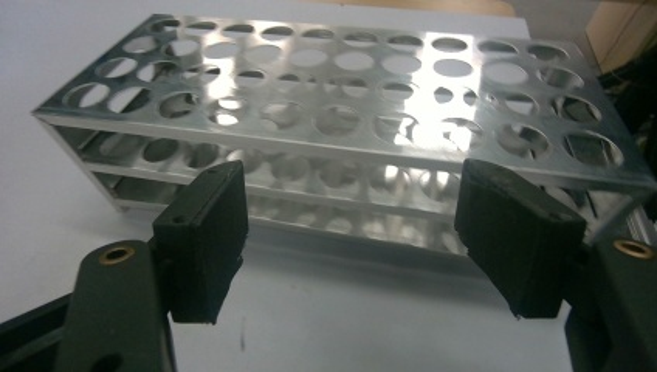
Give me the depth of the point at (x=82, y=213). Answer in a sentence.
From the lens, the point at (x=82, y=213) is about 20.1 centimetres away.

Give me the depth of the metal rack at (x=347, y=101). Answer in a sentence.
From the lens, the metal rack at (x=347, y=101) is about 14.2 centimetres away.

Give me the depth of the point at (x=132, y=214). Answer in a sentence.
From the lens, the point at (x=132, y=214) is about 19.9 centimetres away.

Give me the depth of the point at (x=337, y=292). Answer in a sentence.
From the lens, the point at (x=337, y=292) is about 16.6 centimetres away.

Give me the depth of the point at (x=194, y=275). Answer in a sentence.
From the lens, the point at (x=194, y=275) is about 7.2 centimetres away.

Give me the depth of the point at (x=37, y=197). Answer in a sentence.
From the lens, the point at (x=37, y=197) is about 21.0 centimetres away.

